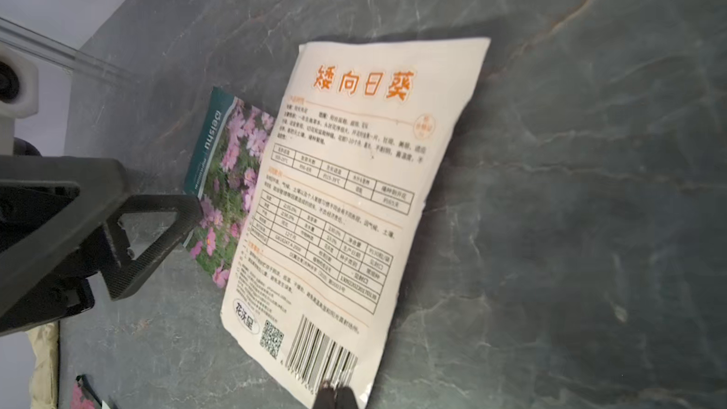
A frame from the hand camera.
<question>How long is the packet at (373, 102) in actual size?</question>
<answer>0.172m</answer>
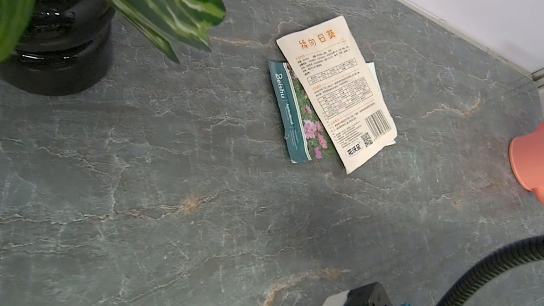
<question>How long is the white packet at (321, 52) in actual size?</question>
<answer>0.171m</answer>
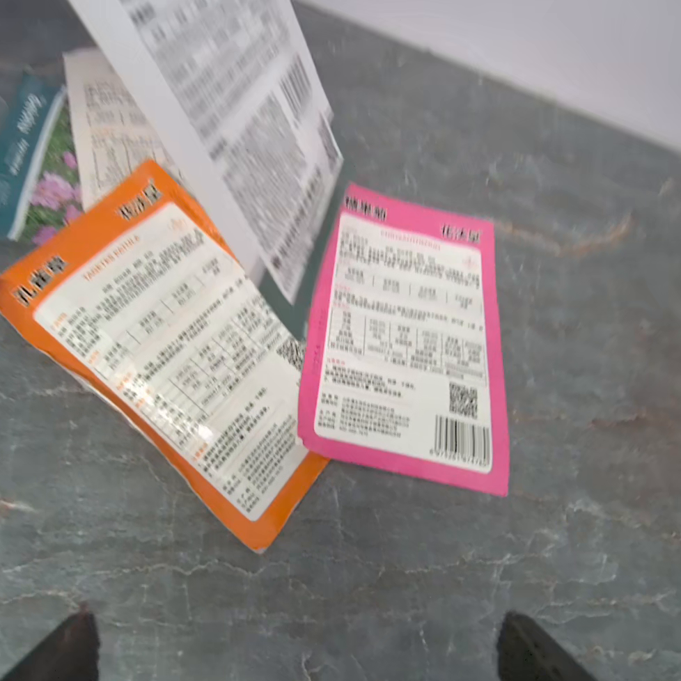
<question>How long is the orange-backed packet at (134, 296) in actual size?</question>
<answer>0.173m</answer>
